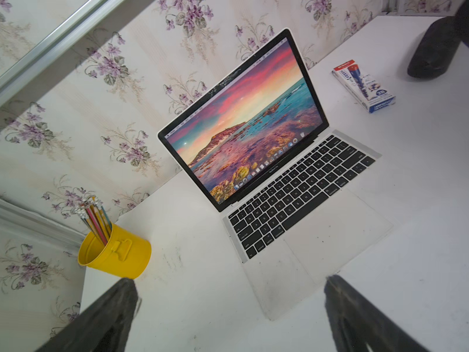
(1) Estimate the camera's range to the laptop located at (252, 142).
A. 15.8 inches
B. 30.4 inches
C. 58.6 inches
D. 112.9 inches
Solution: A
(2) how much do we shift the wrist sideways to center the fingers on the laptop
A. 1.7 inches to the left
B. 1.7 inches to the right
Solution: B
